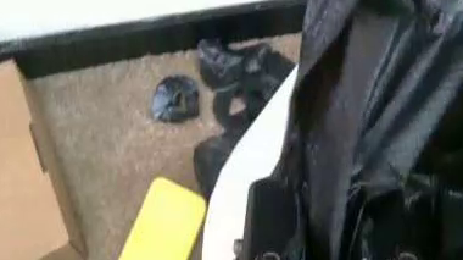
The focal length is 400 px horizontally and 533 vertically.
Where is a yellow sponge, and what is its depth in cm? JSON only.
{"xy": [165, 231], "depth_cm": 44.1}
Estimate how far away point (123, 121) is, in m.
0.500
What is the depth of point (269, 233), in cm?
10.1
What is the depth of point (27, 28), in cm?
44.7
